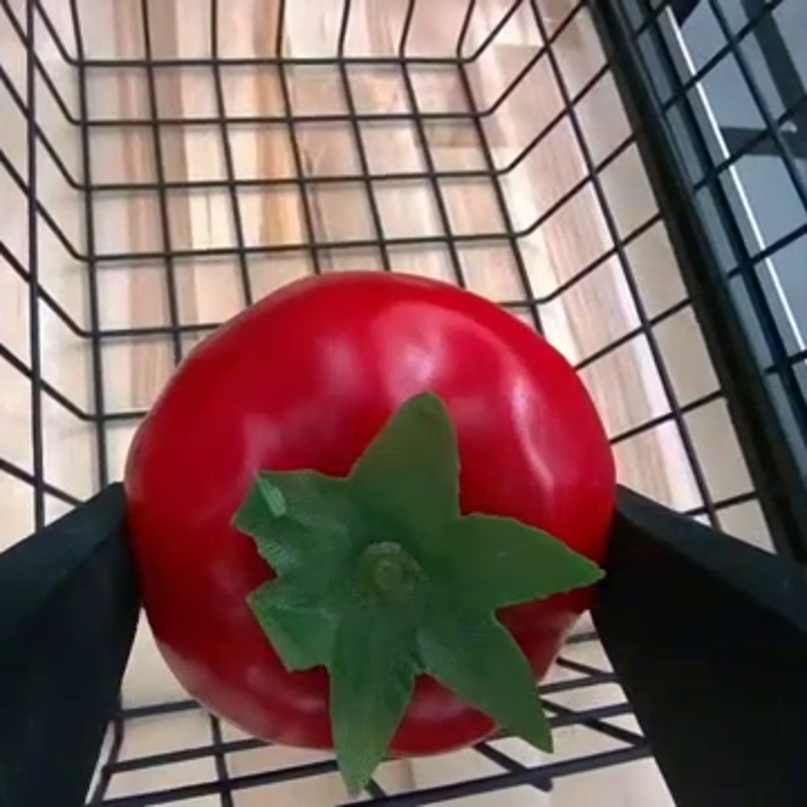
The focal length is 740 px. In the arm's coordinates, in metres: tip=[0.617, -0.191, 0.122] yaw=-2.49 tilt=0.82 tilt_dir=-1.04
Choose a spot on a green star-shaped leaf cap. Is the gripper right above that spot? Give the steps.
Green star-shaped leaf cap: at (368, 505)
Spot straight below the gripper: (381, 523)
Offset right in the picture ≈ -0.007 m
Offset up in the picture ≈ -0.006 m, ignoring height (the point only appears above the landing spot because of the viewpoint)
Picture right, in the arm's axes = (cos(yaw), sin(yaw)) = (cos(-2.49), sin(-2.49)) = (-0.795, -0.606)
Picture up, in the arm's axes = (-sin(yaw), cos(yaw)) = (0.606, -0.795)
Move = offset right * picture right + offset up * picture up = -0.007 * (-0.795, -0.606) + (-0.006) * (0.606, -0.795) = (0.002, 0.009) m
Goal = tip + move = (0.617, -0.191) + (0.002, 0.009) = (0.619, -0.182) m
Length of the move = sqrt(0.002^2 + 0.009^2) = 0.009 m
Lined up (within 0.02 m)? 0.009 < 0.02, so yes
